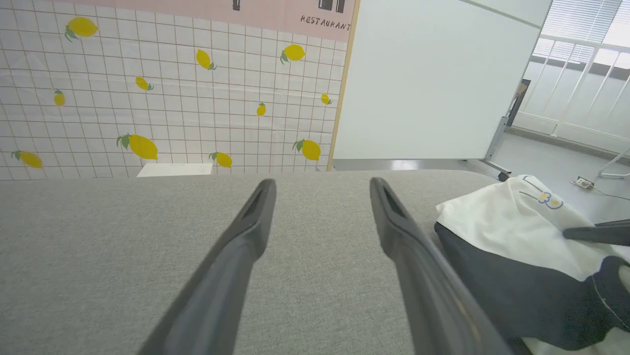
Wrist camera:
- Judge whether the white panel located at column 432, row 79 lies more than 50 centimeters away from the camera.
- Yes
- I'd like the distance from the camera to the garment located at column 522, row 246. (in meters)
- 0.264 meters from the camera.
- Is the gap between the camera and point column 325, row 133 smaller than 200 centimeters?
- Yes
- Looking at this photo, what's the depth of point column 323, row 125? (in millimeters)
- Close to 960 millimeters.
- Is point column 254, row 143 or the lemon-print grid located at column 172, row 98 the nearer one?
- It's the lemon-print grid located at column 172, row 98.
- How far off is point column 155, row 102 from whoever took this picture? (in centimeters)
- Estimated at 76.4 centimeters.
